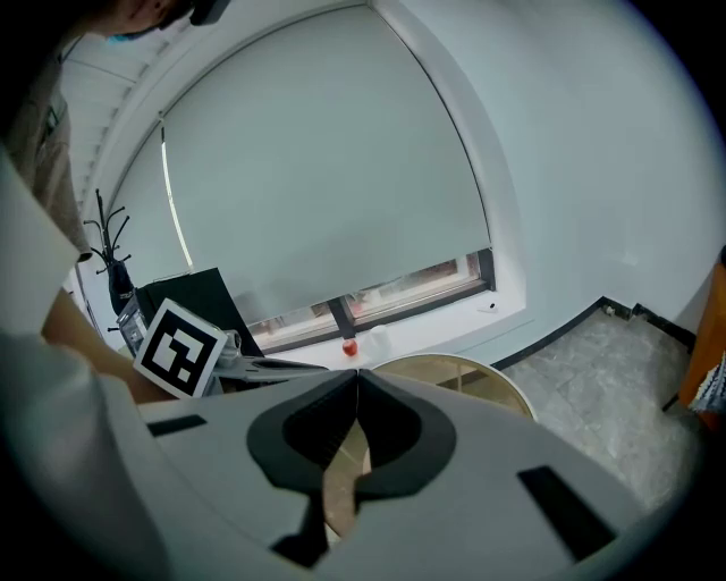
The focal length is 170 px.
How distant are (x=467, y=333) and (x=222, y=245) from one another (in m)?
1.315

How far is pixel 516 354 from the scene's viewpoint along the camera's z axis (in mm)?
729

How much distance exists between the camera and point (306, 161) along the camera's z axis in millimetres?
656

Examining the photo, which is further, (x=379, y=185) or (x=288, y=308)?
(x=288, y=308)

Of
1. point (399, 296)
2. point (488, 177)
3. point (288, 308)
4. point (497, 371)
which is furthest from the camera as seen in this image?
point (399, 296)

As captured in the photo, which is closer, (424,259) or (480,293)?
(424,259)

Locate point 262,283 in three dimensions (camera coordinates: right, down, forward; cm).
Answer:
(-53.3, -2.7, 83.4)

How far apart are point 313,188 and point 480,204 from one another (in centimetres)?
78.6

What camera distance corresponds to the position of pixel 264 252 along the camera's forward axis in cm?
78.5

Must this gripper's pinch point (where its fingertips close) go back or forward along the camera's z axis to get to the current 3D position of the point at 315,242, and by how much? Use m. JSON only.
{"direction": "forward", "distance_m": 0.658}

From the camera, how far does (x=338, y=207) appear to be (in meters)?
0.715

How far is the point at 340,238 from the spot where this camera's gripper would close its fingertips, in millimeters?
713

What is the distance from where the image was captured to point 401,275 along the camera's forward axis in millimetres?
796

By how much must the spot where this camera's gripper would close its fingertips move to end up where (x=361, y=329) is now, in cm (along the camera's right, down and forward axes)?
(-0.4, 19.1, 88.6)

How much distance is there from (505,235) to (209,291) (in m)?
1.305

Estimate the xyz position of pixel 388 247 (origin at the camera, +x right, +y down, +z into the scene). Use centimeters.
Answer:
(11.5, -18.3, 76.2)

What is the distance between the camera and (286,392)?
6.7 centimetres

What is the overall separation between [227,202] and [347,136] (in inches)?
27.18

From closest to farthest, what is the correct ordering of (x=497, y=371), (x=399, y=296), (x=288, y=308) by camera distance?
(x=497, y=371) < (x=288, y=308) < (x=399, y=296)

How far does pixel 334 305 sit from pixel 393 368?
1.498ft

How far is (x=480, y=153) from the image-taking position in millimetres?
561

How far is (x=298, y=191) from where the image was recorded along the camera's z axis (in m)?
0.697

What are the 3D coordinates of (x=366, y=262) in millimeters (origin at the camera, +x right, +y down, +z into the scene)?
(17, -118, 785)

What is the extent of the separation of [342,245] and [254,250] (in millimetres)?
458

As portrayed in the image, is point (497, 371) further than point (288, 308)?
No

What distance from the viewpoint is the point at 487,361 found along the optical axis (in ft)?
2.410

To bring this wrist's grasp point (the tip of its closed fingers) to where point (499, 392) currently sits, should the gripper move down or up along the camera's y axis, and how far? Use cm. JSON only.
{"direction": "down", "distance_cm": 24.4}
